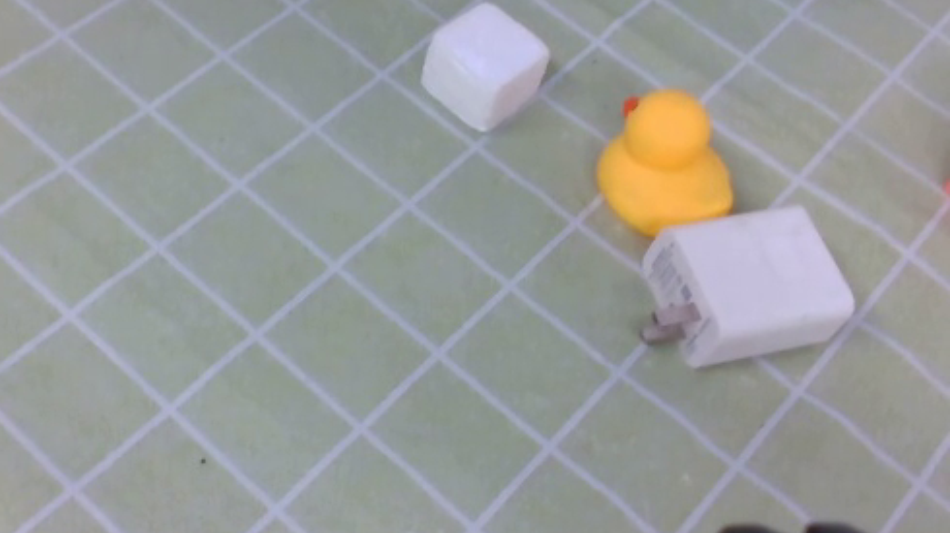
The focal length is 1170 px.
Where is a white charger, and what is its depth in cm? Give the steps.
Location: (745, 285)
Opposite edges: (728, 217), (756, 355)
Span in the image = sqrt((756 - 728)**2 + (355 - 217)**2) = 141 px
Real span ~ 4.9 cm
Distance = focal length * real span / span in the image = 1170 * 4.9 / 141 = 40.7 cm
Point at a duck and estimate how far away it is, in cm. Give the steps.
Location: (664, 179)
Opposite edges: (639, 98), (677, 224)
Span in the image = sqrt((677 - 639)**2 + (224 - 98)**2) = 132 px
Real span ~ 4.8 cm
Distance = focal length * real span / span in the image = 1170 * 4.8 / 132 = 42.5 cm
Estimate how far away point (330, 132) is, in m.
0.46
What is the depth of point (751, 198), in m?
0.46
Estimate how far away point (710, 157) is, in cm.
43.6
